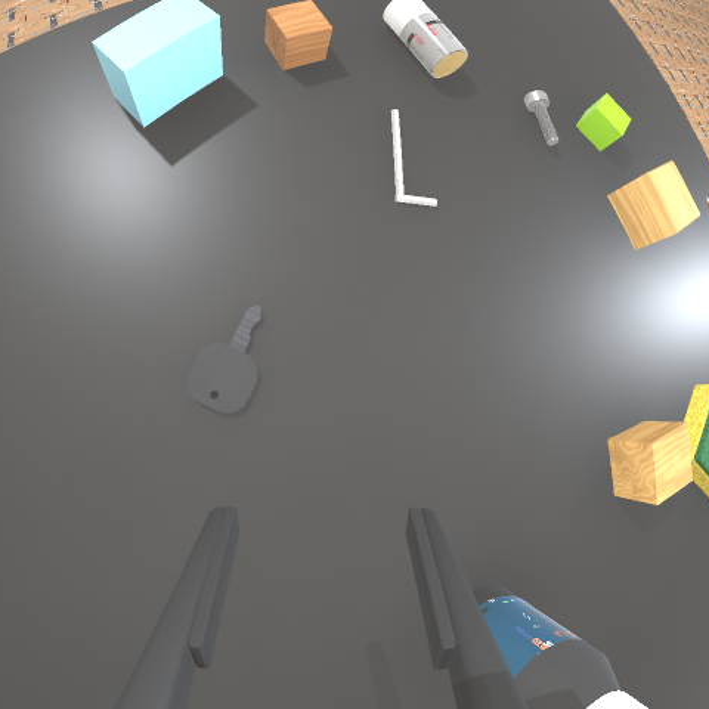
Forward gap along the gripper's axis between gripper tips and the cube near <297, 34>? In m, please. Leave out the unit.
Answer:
0.159
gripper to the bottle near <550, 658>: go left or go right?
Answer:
right
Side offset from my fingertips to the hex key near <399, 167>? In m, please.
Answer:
0.037 right
